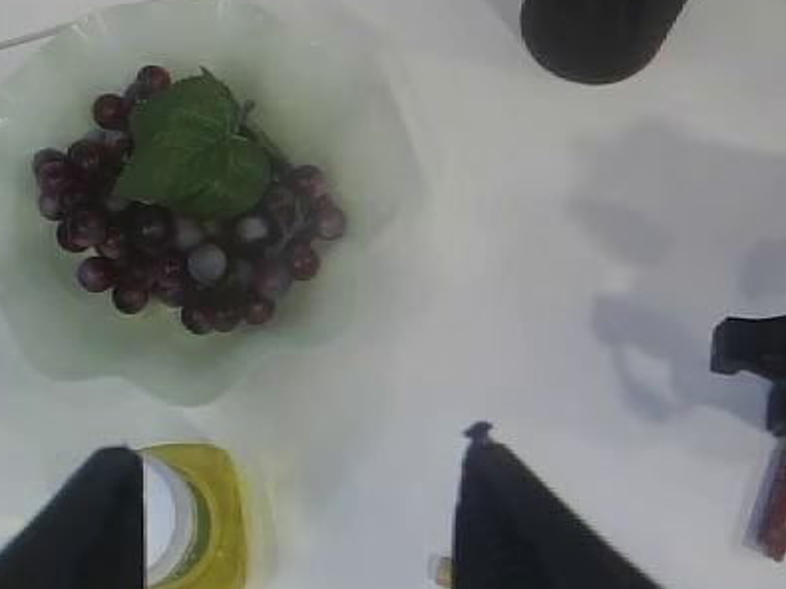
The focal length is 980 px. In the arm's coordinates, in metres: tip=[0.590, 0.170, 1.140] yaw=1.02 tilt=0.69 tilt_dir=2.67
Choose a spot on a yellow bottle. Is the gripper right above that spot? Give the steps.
Yellow bottle: pixel (205, 528)
Where the gripper would land: (337, 571)
Offset right in the picture ≈ -0.040 m
Offset up in the picture ≈ 0.010 m
Picture right, in the arm's axes = (cos(yaw), sin(yaw)) = (cos(1.02), sin(1.02)) = (0.523, 0.852)
Picture up, in the arm's axes = (-sin(yaw), cos(yaw)) = (-0.852, 0.523)
Move = offset right × picture right + offset up × picture up = -0.040 × (0.523, 0.852) + 0.010 × (-0.852, 0.523) = (-0.029, -0.029) m
Goal = tip + move = (0.590, 0.170) + (-0.029, -0.029) = (0.561, 0.141) m
Length of the move = √((-0.029)² + (-0.029)²) = 0.041 m
Lined up (within 0.02 m)? 0.041 ≥ 0.02, so no
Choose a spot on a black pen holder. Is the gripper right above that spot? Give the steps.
Black pen holder: pixel (593, 20)
Where the gripper would land: (337, 571)
Offset right in the picture ≈ 0.132 m
Offset up in the picture ≈ 0.264 m
Picture right, in the arm's axes = (cos(yaw), sin(yaw)) = (cos(1.02), sin(1.02)) = (0.523, 0.852)
Picture up, in the arm's axes = (-sin(yaw), cos(yaw)) = (-0.852, 0.523)
Move = offset right × picture right + offset up × picture up = 0.132 × (0.523, 0.852) + 0.264 × (-0.852, 0.523) = (-0.156, 0.251) m
Goal = tip + move = (0.590, 0.170) + (-0.156, 0.251) = (0.434, 0.421) m
Length of the move = √((-0.156)² + 0.251²) = 0.296 m
Lined up (within 0.02 m)? 0.296 ≥ 0.02, so no
